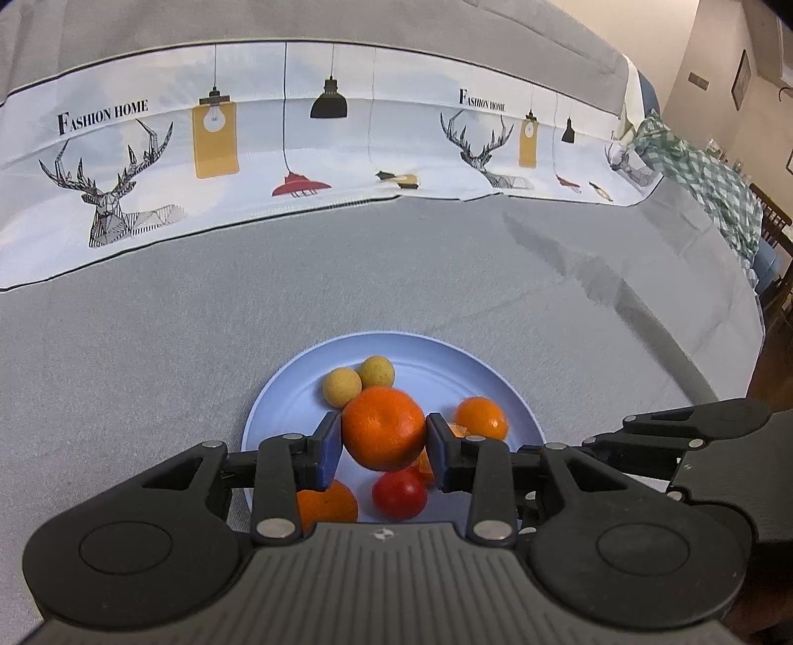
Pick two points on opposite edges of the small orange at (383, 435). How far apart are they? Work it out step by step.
Physical size: about 3.4 cm
Edge pixels: (383, 386), (383, 471)
Size in the image = 471 - 386 = 85 px
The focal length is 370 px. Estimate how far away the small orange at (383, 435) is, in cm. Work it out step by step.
Distance from the camera = focal length * physical size / size in the image = 370 * 3.4 / 85 = 14.8 cm
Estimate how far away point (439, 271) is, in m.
0.39
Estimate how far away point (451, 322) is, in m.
0.34
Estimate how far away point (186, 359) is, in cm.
25.6
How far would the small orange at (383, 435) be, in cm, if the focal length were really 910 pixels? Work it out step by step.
Distance from the camera = focal length * physical size / size in the image = 910 * 3.4 / 85 = 36.4 cm
